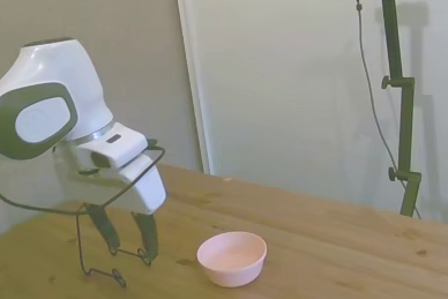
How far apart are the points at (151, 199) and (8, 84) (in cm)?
23.1
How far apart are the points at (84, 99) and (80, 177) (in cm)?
14.7
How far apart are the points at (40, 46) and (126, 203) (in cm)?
24.1
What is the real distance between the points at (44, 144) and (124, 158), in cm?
10.1
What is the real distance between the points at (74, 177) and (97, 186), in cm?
5.5
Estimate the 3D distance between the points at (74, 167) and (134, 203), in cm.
9.7
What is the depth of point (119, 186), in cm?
63.2
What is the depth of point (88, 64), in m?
0.609
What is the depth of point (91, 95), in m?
0.607
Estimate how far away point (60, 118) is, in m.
0.557
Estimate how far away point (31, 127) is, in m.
0.531
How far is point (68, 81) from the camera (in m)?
0.584
